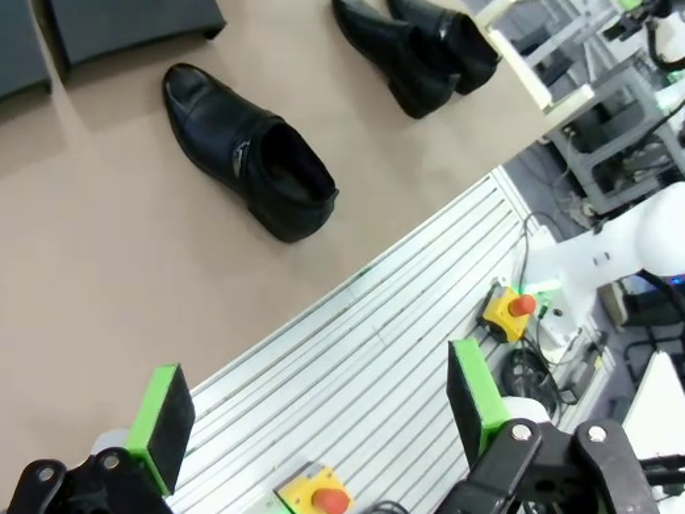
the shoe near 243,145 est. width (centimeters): 10
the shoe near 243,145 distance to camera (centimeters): 51
